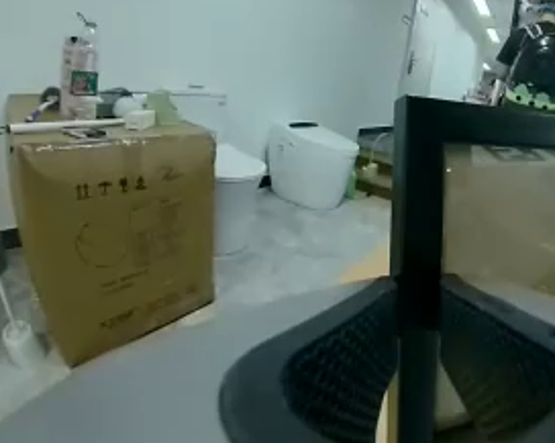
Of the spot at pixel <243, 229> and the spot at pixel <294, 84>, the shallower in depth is the spot at pixel <243, 229>.
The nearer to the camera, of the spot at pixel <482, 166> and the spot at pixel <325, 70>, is the spot at pixel <482, 166>.
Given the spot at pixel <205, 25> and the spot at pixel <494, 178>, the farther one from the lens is the spot at pixel <205, 25>.
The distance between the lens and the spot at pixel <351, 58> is 2.37 m.
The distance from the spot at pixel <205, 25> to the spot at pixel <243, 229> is 1.04 m.
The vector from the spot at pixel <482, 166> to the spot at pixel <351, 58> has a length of 2.70 m.
